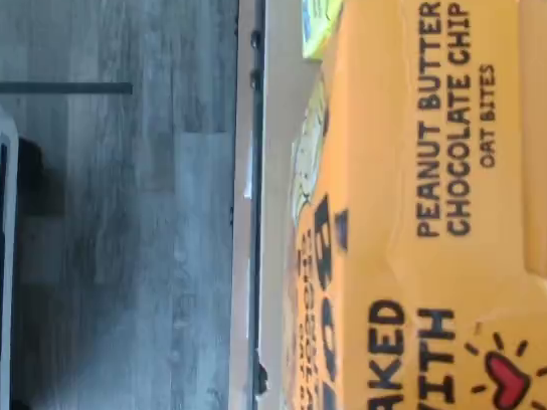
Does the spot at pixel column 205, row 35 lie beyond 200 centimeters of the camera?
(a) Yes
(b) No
(b) No

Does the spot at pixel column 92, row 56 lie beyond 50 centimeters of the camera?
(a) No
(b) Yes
(b) Yes

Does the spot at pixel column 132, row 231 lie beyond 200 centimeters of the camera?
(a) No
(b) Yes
(a) No

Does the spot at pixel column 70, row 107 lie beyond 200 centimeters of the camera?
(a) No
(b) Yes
(a) No

